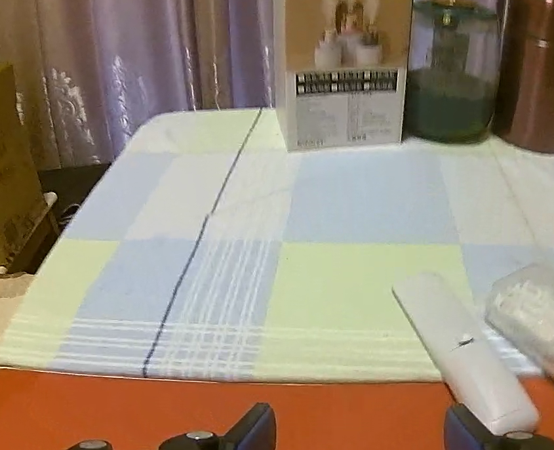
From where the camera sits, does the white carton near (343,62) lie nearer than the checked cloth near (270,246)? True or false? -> False.
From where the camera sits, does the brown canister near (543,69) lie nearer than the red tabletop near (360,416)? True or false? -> False.
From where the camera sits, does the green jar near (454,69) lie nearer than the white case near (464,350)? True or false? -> False.
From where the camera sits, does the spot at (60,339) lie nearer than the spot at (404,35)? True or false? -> True.
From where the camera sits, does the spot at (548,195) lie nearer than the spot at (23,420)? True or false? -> False.
